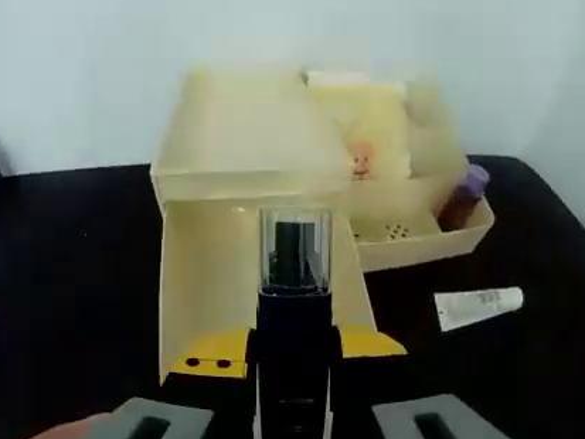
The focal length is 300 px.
How far apart, point to point, are the white tube @ (478, 306) and the dark bottle @ (295, 329)? Use a full sentence.
=> The direct distance between the white tube @ (478, 306) and the dark bottle @ (295, 329) works out to 26.5 cm.
How far apart, point to point, are the smooth plastic organiser @ (251, 130) and the point at (376, 87)? Use a full sentence.
=> The direct distance between the smooth plastic organiser @ (251, 130) and the point at (376, 87) works out to 16.7 cm.
How far apart, point to point, are the black table @ (38, 265) and the point at (206, 167)? Use a full sentence.
=> The direct distance between the black table @ (38, 265) and the point at (206, 167) works out to 27.3 cm.
How far apart, point to point, are the point at (434, 74) and the point at (225, 167)? Use a full sentence.
=> The direct distance between the point at (434, 74) and the point at (225, 167) works out to 36.3 cm.
How far apart, point to point, are the point at (499, 189) and the point at (204, 360)? Use a full sentence.
=> The direct distance between the point at (499, 189) and the point at (204, 360) works out to 55.1 cm.
At what distance from the camera does the dark bottle @ (295, 329) appear? Use a full sentence.
=> The range from the camera to the dark bottle @ (295, 329) is 10.5 cm.
Tell me the distance from the viewpoint to the smooth plastic organiser @ (251, 130). Use a full sentence.
=> The smooth plastic organiser @ (251, 130) lies at roughly 22.1 cm from the camera.
